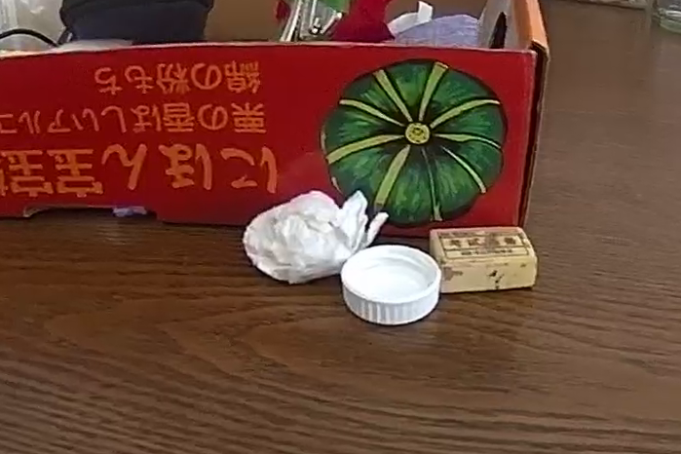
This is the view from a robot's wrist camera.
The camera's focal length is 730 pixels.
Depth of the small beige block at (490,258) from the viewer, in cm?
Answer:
22.5 centimetres.
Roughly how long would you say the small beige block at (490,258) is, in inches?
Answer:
1.3 inches.
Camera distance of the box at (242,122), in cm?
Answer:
23.4 centimetres.
